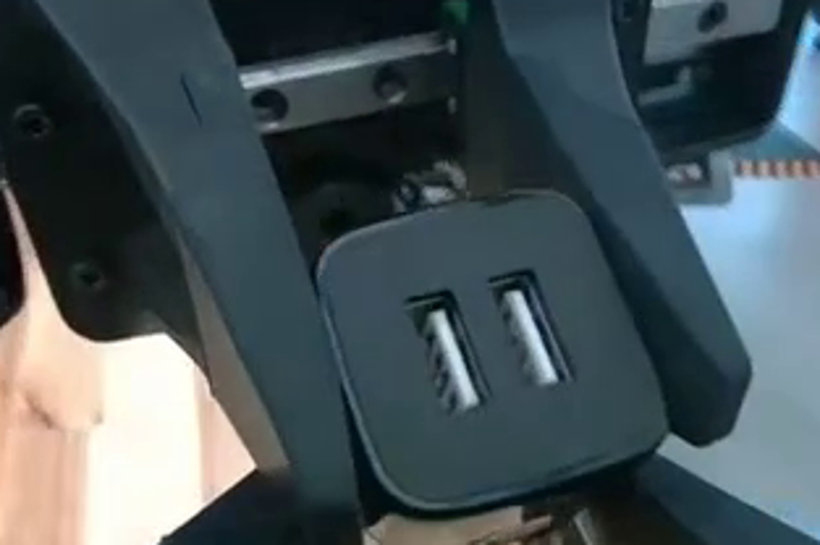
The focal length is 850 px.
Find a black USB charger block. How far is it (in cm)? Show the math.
Location: (488, 381)
Endpoints: (447, 206), (536, 494)
Apparent size = √((536 − 447)² + (494 − 206)²) = 301 px
Real size ≈ 3.0 cm
Depth = focal length × real size / apparent size = 850 × 3.0 / 301 = 8.5 cm
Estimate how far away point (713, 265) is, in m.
2.042
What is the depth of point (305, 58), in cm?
12.2
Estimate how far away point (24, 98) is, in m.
0.102
